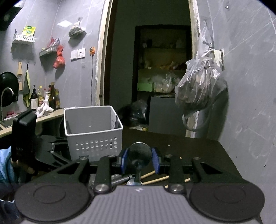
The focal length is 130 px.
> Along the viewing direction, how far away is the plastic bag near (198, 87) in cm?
48.2
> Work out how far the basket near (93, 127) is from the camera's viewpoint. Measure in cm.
30.4
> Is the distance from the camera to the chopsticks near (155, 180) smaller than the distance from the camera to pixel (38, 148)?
No.
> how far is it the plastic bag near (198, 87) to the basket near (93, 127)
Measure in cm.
42.9
